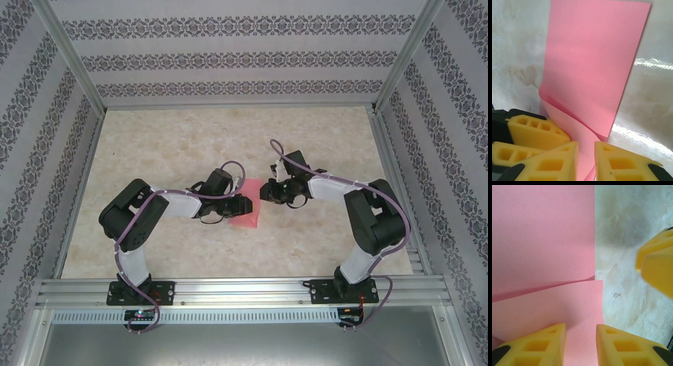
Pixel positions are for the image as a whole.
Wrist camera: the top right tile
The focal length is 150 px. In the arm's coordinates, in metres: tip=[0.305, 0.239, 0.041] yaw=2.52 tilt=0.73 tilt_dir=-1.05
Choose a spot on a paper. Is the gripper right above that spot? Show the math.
Paper: pixel (594, 63)
Where the gripper would land: (613, 130)
Offset right in the image ≈ -0.017 m
Offset up in the image ≈ 0.053 m
Image right, in the arm's axes = (cos(yaw), sin(yaw)) = (cos(2.52), sin(2.52)) = (-0.813, 0.582)
Image up, in the arm's axes = (-sin(yaw), cos(yaw)) = (-0.582, -0.813)
Move = offset right * image right + offset up * image up = -0.017 * (-0.813, 0.582) + 0.053 * (-0.582, -0.813) = (-0.017, -0.053) m
Goal = tip + move = (0.305, 0.239) + (-0.017, -0.053) = (0.288, 0.186) m
Length of the move = sqrt((-0.017)^2 + (-0.053)^2) = 0.056 m
Lined up (within 0.02 m)? 0.056 >= 0.02, so no
